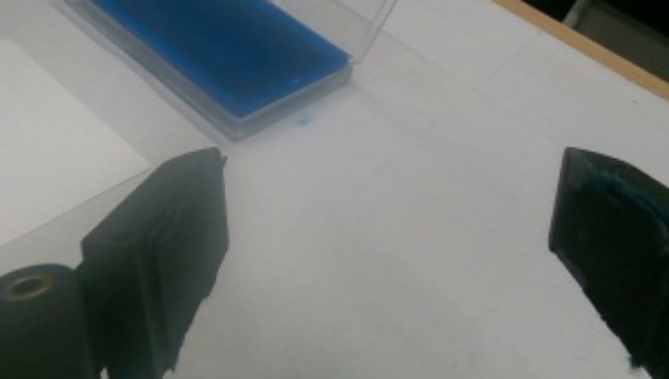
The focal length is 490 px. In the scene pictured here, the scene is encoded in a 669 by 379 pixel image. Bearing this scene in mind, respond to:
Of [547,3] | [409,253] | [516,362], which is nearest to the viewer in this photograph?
[516,362]

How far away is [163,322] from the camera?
72 mm

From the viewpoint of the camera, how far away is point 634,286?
0.253ft

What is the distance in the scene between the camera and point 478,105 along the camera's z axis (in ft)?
0.97

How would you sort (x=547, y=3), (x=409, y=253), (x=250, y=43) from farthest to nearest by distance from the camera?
(x=547, y=3) > (x=250, y=43) > (x=409, y=253)

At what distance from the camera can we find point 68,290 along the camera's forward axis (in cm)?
6.2

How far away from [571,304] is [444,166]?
3.43 inches

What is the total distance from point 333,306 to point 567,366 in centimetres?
9.4

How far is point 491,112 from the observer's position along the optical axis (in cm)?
29.5

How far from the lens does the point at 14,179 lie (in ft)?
0.59

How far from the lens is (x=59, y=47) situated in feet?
0.77

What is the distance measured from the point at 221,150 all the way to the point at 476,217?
0.399ft

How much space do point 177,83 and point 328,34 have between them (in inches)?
3.70

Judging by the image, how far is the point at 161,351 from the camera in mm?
72

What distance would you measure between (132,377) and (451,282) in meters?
0.15

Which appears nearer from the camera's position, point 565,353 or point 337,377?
point 337,377

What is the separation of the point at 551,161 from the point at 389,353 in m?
0.17

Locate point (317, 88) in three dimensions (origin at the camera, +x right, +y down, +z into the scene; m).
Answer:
(-0.008, -0.053, 0.251)

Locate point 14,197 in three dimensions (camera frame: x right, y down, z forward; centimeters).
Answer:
(-11.4, 0.3, 17.6)

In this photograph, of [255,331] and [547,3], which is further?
[547,3]

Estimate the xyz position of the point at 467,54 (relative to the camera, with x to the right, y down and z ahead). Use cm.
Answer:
(9.5, -9.6, 33.8)

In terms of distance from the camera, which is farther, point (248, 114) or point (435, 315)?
point (248, 114)

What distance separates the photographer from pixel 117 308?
0.07 m
